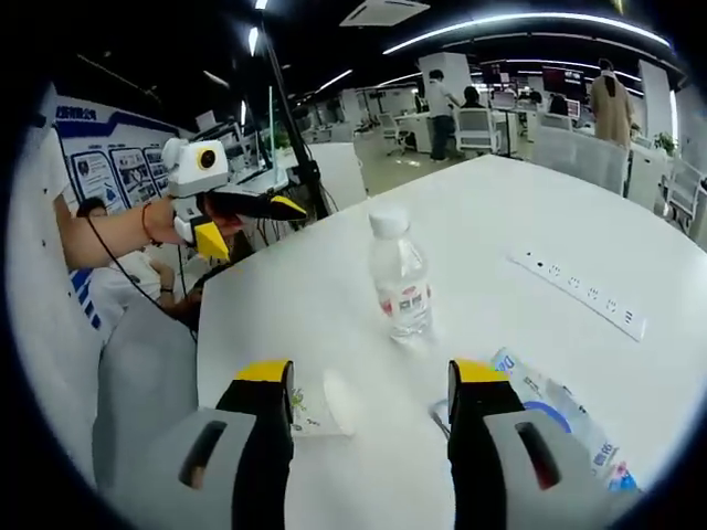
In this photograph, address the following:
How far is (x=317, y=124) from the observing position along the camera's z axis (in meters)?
4.780

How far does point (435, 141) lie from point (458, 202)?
129.88 inches

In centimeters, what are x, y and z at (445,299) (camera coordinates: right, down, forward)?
(11.6, 6.3, 32.2)

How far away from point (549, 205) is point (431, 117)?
10.916ft

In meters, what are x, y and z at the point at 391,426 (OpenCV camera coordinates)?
(0.026, 0.179, 0.196)

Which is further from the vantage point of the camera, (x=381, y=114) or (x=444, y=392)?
(x=381, y=114)

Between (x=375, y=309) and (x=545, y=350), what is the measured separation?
250 millimetres

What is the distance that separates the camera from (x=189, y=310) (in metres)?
0.705

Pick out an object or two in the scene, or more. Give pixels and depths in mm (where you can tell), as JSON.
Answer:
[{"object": "white power strip", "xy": [580, 293]}, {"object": "packet", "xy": [558, 419]}, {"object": "bottle", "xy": [400, 276], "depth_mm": 206}, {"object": "paper cup", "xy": [315, 407], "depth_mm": 176}]

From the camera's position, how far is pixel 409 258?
204 mm

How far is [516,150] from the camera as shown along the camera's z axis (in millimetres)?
3270

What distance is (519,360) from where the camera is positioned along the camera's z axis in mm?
194

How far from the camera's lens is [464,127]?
7.658 feet

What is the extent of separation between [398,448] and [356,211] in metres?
0.571

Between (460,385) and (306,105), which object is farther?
(306,105)

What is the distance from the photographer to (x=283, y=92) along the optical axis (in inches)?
20.52

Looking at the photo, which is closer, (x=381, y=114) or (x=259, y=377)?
(x=259, y=377)

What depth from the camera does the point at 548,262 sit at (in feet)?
1.032
